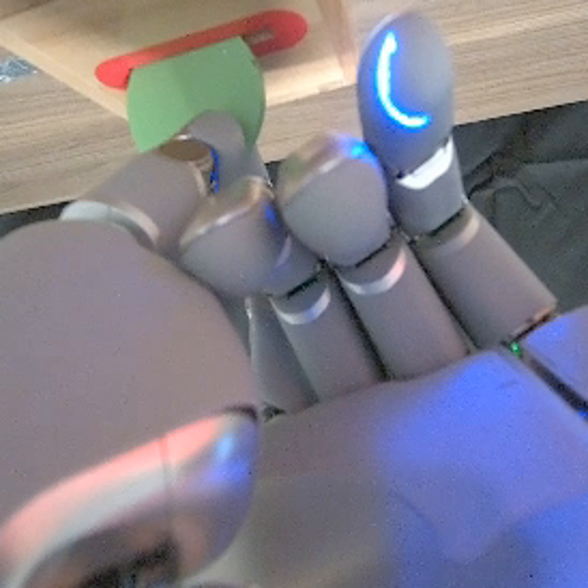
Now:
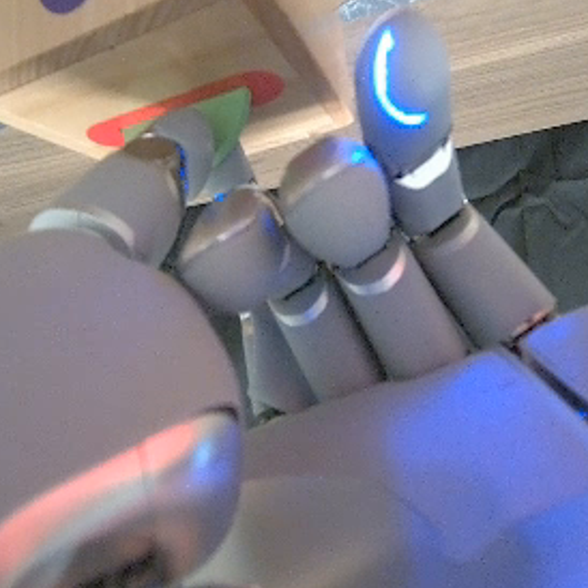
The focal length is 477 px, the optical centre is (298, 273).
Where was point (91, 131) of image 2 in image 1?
[100, 69]
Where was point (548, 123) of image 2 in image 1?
[522, 107]
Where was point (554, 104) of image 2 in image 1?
[527, 88]
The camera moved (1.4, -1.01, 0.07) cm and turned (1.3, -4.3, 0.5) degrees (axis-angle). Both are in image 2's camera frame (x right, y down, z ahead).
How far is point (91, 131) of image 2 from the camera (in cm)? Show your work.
In image 1: (100, 69)
Lens distortion: small, but non-square pixels can throw off triangulation
Depth by eye ≈ 15.2 cm
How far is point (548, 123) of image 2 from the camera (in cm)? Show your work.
In image 1: (522, 107)
Lens distortion: small, but non-square pixels can throw off triangulation
Depth by eye ≈ 46.3 cm
